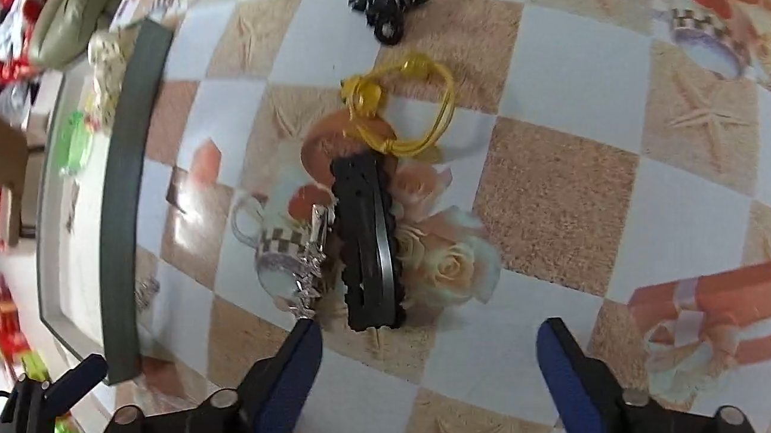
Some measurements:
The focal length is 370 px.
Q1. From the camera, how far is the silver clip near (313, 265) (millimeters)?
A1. 167 mm

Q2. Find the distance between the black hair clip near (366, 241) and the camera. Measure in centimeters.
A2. 16.1 cm

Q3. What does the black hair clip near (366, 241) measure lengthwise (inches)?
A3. 3.1 in

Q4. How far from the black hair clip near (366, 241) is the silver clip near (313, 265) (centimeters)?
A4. 3.0 cm

